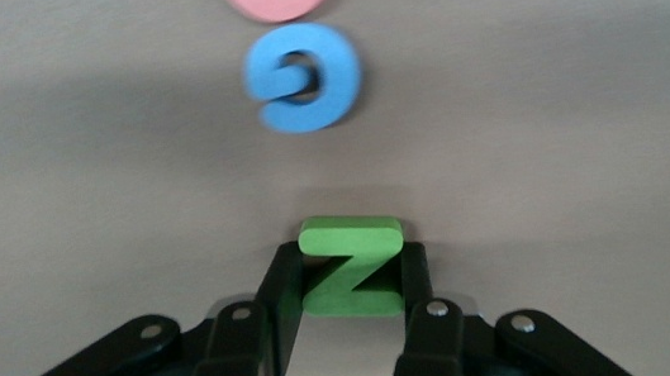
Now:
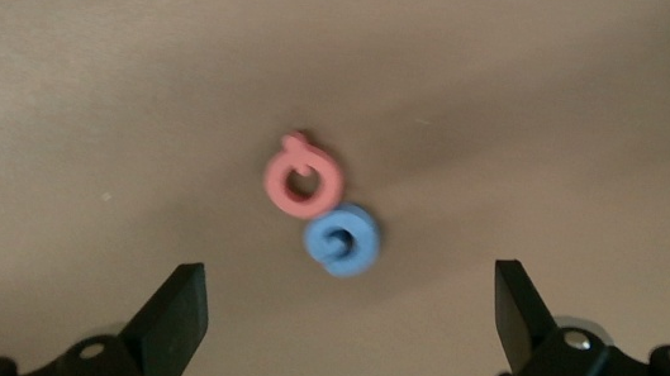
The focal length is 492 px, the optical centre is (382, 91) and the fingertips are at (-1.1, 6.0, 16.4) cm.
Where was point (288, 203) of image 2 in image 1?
out of view
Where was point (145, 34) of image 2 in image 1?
out of view
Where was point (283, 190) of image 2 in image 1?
out of view
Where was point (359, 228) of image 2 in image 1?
[334, 57]
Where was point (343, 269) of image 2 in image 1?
[290, 120]
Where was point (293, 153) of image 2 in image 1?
out of view
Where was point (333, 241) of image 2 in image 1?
[291, 69]
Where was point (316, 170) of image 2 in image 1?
out of view
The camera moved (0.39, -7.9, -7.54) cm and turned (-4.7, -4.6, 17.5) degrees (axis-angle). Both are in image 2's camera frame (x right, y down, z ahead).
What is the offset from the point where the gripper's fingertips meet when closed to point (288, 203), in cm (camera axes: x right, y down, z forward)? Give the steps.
Match in image 1: out of view, so can't triangulate
Depth ≈ 21.7 cm
Right of the camera = (x - centre x) · depth / focal length = (288 - 382) · 21.7 / 492 = -4.1 cm
Down from the camera = (y - centre y) · depth / focal length = (203 - 91) · 21.7 / 492 = 4.9 cm
Offset = (right, down, depth) - fingertips = (-4.1, 4.9, 21.7) - (-1.1, 6.0, 16.4) = (-3.0, -1.1, 5.3) cm
Would the fingertips close on that exact spot? no
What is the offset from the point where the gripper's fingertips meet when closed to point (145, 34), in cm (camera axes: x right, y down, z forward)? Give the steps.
Match in image 1: out of view, so can't triangulate
Depth ≈ 20.9 cm
Right of the camera = (x - centre x) · depth / focal length = (145 - 382) · 20.9 / 492 = -10.1 cm
Down from the camera = (y - centre y) · depth / focal length = (34 - 91) · 20.9 / 492 = -2.4 cm
Offset = (right, down, depth) - fingertips = (-10.1, -2.4, 20.9) - (-1.1, 6.0, 16.4) = (-9.0, -8.4, 4.5) cm
Would the fingertips close on that exact spot? no
